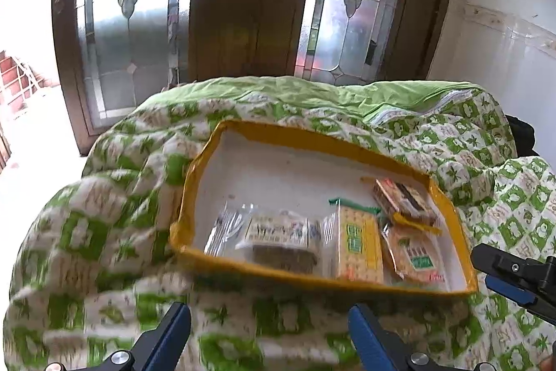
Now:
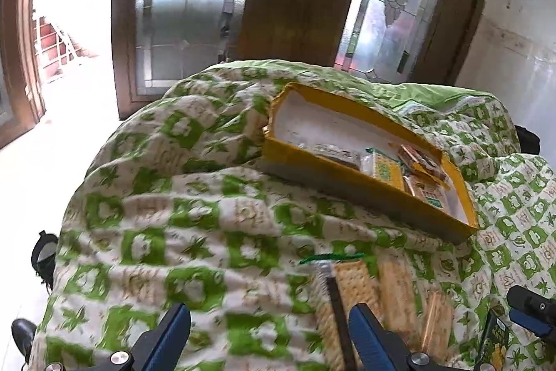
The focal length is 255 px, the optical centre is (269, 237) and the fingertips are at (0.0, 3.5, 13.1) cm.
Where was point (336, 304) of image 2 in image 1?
out of view
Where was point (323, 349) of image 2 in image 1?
out of view
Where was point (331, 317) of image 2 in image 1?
out of view
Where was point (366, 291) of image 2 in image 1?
out of view
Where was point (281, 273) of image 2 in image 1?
out of view
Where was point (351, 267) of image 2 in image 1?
out of view
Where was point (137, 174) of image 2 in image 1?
[48, 303]
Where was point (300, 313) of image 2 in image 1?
out of view
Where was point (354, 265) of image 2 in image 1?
out of view
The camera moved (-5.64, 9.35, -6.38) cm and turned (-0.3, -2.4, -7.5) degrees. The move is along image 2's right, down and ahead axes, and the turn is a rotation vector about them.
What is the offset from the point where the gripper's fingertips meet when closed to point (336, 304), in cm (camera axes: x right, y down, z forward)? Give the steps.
Same point in image 1: out of view, so can't triangulate
Estimated depth: about 17.9 cm
Right of the camera: about 4.9 cm
Down from the camera: about 4.9 cm
Offset = (right, down, depth) - fingertips = (4.9, 4.9, 17.9) - (0.0, 3.5, 13.1) = (4.9, 1.4, 4.8) cm
Would closing now pinch that exact spot? no
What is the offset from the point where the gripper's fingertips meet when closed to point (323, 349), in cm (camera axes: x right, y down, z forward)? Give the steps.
Same point in image 1: out of view, so can't triangulate
Estimated depth: about 17.5 cm
Right of the camera: about 4.0 cm
Down from the camera: about 8.4 cm
Offset = (right, down, depth) - fingertips = (4.0, 8.4, 17.5) - (0.0, 3.5, 13.1) = (4.0, 4.9, 4.4) cm
Would closing now pinch that exact spot? no
